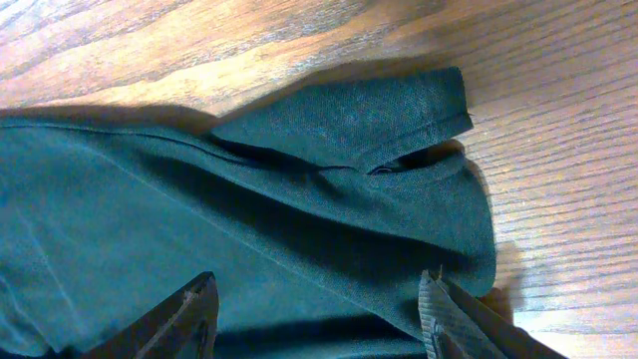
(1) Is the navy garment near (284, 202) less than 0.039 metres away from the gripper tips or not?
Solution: No
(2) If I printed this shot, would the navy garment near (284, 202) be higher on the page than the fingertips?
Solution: Yes
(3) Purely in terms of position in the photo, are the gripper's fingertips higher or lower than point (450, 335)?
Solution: Higher
